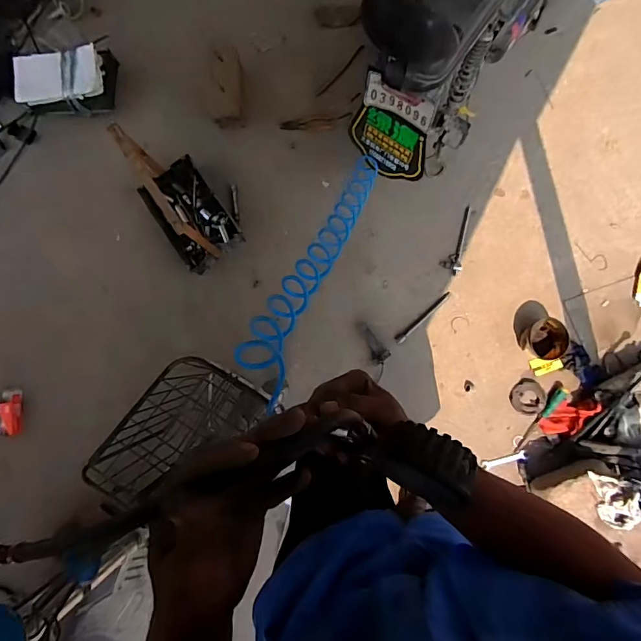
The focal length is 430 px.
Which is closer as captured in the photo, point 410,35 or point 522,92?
point 410,35

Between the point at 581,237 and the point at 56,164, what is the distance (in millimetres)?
1797

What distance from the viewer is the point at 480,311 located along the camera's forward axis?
4.479ft

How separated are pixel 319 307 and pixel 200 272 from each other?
1.454 feet

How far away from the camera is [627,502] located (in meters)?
1.08

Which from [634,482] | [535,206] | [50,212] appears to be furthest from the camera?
[50,212]

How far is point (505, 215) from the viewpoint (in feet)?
4.53

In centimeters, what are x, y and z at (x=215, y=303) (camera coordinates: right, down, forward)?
(-36.2, -5.9, 149.2)

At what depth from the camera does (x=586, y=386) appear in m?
1.26

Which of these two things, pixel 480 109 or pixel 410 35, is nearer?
pixel 410 35

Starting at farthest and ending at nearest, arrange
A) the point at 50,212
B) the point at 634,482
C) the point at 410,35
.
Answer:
the point at 50,212 > the point at 634,482 > the point at 410,35

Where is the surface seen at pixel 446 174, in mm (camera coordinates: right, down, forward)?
(405, -470, 1389)

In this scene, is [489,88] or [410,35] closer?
[410,35]

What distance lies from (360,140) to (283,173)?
0.38 metres

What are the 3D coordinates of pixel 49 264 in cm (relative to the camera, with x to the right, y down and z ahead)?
(-103.3, -21.3, 164.4)

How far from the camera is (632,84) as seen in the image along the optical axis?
1339 mm

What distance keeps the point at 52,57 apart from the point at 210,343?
1080 mm

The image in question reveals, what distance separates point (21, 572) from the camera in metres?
1.48

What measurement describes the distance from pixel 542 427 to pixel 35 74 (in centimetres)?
199.3

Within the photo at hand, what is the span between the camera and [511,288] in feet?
4.42

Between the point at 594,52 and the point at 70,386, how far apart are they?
7.040ft

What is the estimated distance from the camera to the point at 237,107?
1.44 meters

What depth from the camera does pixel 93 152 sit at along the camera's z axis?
1498 mm
